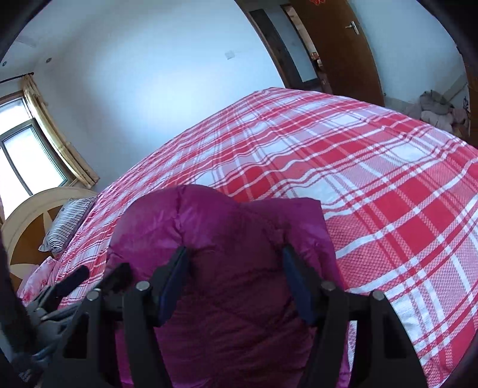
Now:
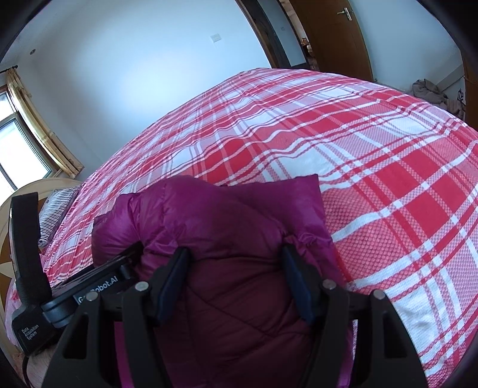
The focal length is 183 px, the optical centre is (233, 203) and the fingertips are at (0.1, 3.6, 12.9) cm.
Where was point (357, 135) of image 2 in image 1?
[361, 166]
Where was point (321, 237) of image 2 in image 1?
[322, 248]
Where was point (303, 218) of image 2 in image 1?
[306, 230]
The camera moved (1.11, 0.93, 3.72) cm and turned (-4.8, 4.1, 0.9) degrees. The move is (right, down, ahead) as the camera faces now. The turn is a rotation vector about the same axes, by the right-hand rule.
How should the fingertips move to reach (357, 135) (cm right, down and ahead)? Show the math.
In image 1: (361, 166)
Lens distortion: too large to triangulate
Depth by eye ≈ 16.6 cm
Right of the camera ≈ 14.3 cm
Down from the camera ≈ -7.8 cm
Offset = (right, down, depth) − fingertips = (14.3, -7.8, 16.6) − (0.1, 3.6, 12.9) = (14.2, -11.4, 3.7) cm
Between the fingers? no
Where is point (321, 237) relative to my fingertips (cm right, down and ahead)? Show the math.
In image 1: (322, 248)
Lens distortion: too large to triangulate
Depth by eye ≈ 11.0 cm
Right of the camera ≈ 5.8 cm
Down from the camera ≈ 2.3 cm
Offset = (right, down, depth) − fingertips = (5.8, 2.3, 11.0) − (0.1, 3.6, 12.9) = (5.7, -1.3, -1.9) cm
Between the fingers? no
